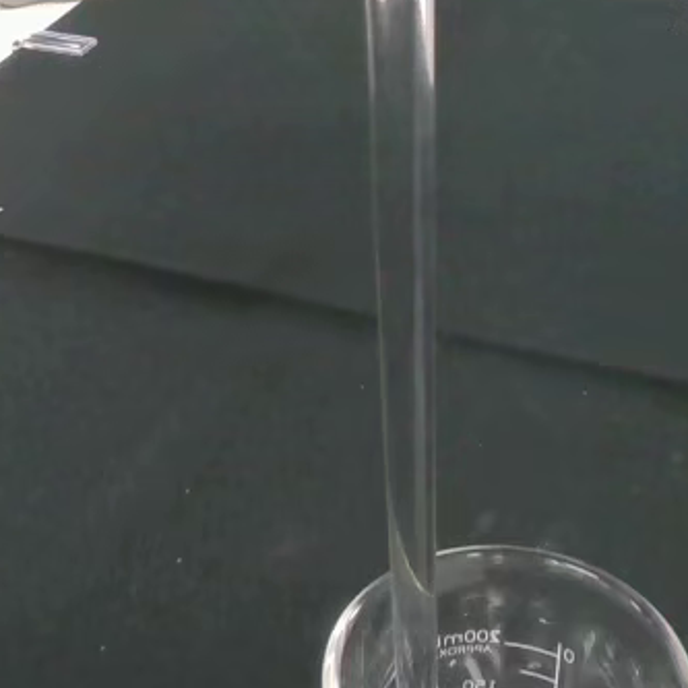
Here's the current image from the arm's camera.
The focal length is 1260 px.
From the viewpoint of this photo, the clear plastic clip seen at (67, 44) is 703 mm away.
